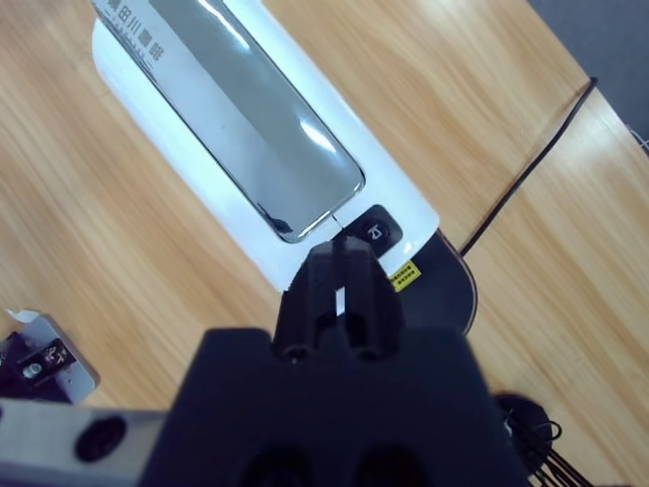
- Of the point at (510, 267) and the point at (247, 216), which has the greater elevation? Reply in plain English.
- The one that's higher is the point at (247, 216).
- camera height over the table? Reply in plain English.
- The camera is 360 mm above the table.
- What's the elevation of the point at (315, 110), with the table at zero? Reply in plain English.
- Relative to the table, the height of the point at (315, 110) is 215 mm.
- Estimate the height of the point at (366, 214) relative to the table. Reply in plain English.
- Measured up from the table, the point at (366, 214) is at 220 mm.
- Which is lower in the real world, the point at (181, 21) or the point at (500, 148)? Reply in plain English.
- The one that's lower is the point at (500, 148).
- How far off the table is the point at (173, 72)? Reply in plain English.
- Measured up from the table, the point at (173, 72) is at 219 mm.
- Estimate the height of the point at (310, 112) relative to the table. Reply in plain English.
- Measured up from the table, the point at (310, 112) is at 216 mm.
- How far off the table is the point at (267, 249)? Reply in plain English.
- The point at (267, 249) is 211 mm above the table.
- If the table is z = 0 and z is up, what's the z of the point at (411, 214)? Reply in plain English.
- Measured up from the table, the point at (411, 214) is at 215 mm.
